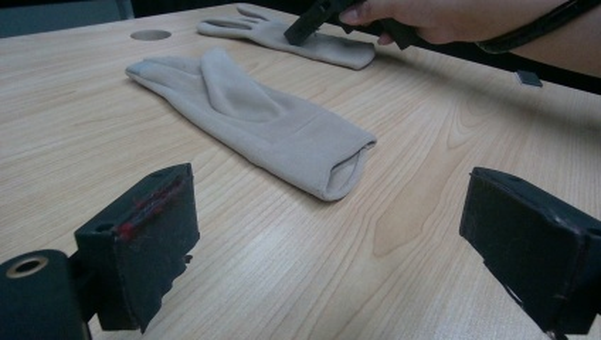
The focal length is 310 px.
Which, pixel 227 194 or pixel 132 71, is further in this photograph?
pixel 132 71

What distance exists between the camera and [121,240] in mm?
61

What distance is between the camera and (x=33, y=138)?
209 mm

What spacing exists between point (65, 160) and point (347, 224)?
0.591 feet

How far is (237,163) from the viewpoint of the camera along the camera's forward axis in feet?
0.67

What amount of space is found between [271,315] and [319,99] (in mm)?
206

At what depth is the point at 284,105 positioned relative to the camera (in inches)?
10.34

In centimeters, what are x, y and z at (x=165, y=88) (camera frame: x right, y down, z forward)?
(-11.8, -7.2, 27.0)

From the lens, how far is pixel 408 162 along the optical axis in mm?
219

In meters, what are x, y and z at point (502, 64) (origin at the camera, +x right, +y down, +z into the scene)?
(0.274, -0.142, 0.410)

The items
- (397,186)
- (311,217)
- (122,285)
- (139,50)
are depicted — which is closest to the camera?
(122,285)

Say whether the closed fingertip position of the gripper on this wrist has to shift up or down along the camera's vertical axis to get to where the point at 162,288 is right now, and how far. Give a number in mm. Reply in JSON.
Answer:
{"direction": "down", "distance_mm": 23}

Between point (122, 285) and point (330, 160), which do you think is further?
point (330, 160)

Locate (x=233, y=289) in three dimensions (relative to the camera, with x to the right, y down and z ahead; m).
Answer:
(-0.029, 0.053, 0.134)

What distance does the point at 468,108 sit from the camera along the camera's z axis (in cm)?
29.6

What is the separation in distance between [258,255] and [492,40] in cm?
31.1

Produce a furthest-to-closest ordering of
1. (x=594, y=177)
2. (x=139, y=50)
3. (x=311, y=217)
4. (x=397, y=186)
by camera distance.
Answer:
1. (x=139, y=50)
2. (x=594, y=177)
3. (x=397, y=186)
4. (x=311, y=217)

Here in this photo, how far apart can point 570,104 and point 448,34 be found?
14.9 cm

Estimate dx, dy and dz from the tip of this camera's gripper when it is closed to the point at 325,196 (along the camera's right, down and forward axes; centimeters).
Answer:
(0.5, 0.9, 6.9)

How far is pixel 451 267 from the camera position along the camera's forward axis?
0.15m

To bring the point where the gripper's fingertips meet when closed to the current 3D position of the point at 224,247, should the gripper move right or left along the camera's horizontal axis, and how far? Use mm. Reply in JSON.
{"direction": "left", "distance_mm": 47}

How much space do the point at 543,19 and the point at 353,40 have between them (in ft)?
0.66

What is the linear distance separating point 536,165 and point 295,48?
10.85 inches

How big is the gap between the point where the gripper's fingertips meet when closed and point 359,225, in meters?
0.07

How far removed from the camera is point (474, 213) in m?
0.09

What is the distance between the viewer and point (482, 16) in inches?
11.28

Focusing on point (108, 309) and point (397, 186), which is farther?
point (397, 186)
